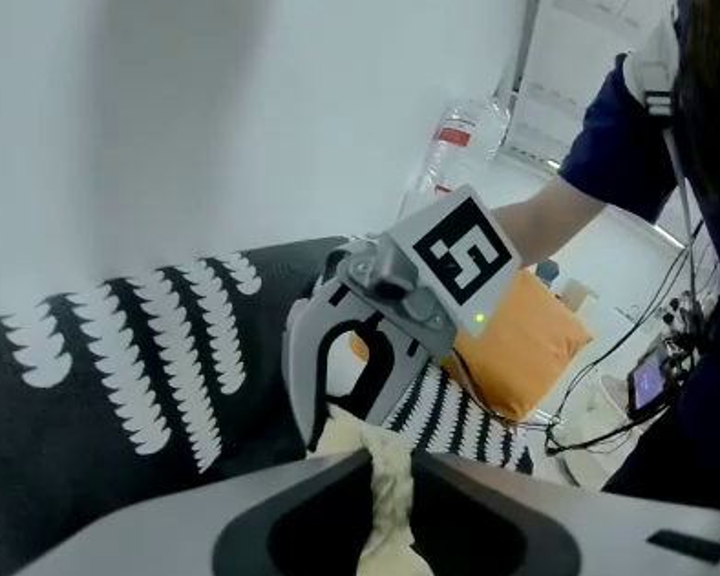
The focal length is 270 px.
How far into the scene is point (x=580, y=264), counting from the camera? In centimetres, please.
Roughly 340.7 centimetres
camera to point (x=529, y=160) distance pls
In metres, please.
Roughly 4.364 metres
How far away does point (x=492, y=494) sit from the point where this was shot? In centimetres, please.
Roughly 6.0 centimetres
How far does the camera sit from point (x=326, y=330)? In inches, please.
Roughly 7.0 inches
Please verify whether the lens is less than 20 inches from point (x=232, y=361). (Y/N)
Y
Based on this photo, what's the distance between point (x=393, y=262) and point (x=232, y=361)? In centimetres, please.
Roughly 29.5 centimetres
